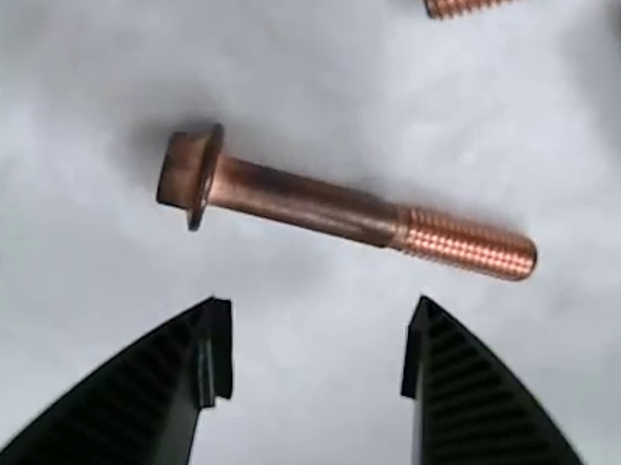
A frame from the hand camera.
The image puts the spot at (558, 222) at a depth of 0.141m.
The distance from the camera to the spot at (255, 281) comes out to 0.154m.
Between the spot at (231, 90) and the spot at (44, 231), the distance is 0.057m.
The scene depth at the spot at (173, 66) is 0.129m.
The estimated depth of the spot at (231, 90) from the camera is 0.131m.
